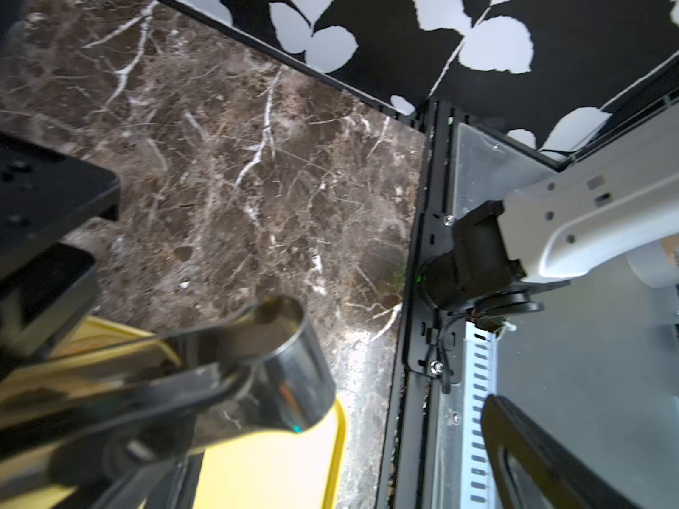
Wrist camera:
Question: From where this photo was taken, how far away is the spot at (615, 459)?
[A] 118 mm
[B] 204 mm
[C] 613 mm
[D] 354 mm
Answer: D

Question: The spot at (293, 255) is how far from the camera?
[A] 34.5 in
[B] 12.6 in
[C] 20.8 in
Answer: B

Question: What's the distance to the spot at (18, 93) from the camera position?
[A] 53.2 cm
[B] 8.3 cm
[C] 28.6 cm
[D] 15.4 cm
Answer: C

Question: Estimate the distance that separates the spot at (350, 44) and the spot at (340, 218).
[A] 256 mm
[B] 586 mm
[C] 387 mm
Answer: A

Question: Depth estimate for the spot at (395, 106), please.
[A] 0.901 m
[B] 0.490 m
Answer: B

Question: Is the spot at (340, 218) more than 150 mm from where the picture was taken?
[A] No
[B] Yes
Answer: B

